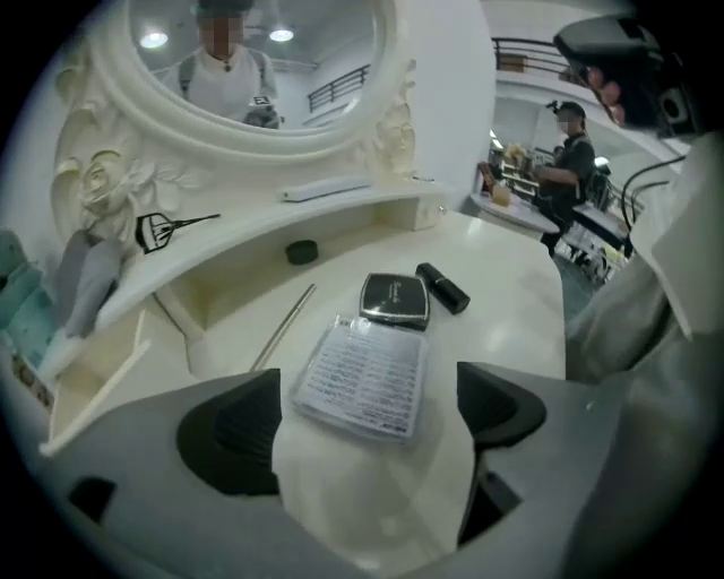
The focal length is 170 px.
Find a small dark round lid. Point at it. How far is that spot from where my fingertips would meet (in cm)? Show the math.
Where the fingertips would meet: pixel (378, 365), depth ≈ 11.0 cm
Small dark round lid: pixel (302, 252), depth ≈ 23.9 cm
Ahead = object depth - fingertip depth = 23.9 - 11.0 = 12.9 cm
Right of the fingertips ≈ -10.1 cm
Down from the fingertips ≈ -10.4 cm
Distance = √(ahead² + right² + down²) = √(12.9² + (-10.1)² + (-10.4)²) = 19.4 cm
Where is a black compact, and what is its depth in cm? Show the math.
Location: (395, 300)
Edges: (360, 296), (429, 304)
Apparent size = √((429 - 360)² + (304 - 296)²) = 69 px
True size ≈ 6.6 cm
Distance = focal length × true size / apparent size = 170 × 6.6 / 69 = 16.3 cm
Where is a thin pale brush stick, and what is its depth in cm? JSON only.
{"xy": [284, 327], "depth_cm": 15.5}
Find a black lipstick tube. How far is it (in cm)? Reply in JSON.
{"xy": [444, 288], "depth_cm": 17.2}
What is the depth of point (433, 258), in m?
0.260
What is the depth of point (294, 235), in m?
0.269
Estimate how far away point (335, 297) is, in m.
0.189
